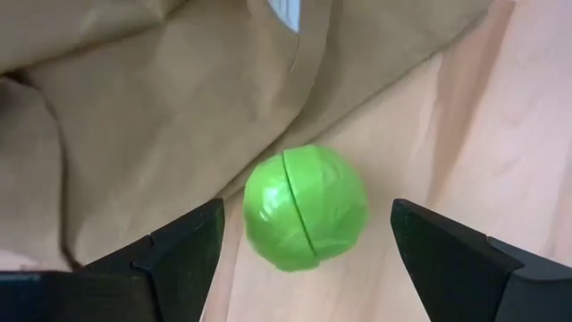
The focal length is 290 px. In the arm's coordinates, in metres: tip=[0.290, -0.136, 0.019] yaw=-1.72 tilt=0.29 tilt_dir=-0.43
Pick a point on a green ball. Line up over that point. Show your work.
Green ball: pixel (305, 207)
Going straight down, the gripper lands at: (314, 213)
Offset right in the image ~ -0.005 m
Offset up in the image ~ 0.003 m
Image right, in the arm's axes = (cos(yaw), sin(yaw)) = (cos(-1.72), sin(-1.72)) = (-0.149, -0.989)
Image up, in the arm's axes = (-sin(yaw), cos(yaw)) = (0.989, -0.149)
Move = offset right * image right + offset up * image up = -0.005 * (-0.149, -0.989) + 0.003 * (0.989, -0.149) = (0.004, 0.004) m
Target = tip + move = (0.290, -0.136) + (0.004, 0.004) = (0.294, -0.132) m
Length of the move = sqrt(0.004**2 + 0.004**2) = 0.006 m
Lined up before the move (within 0.02 m)? 0.006 < 0.02, so yes
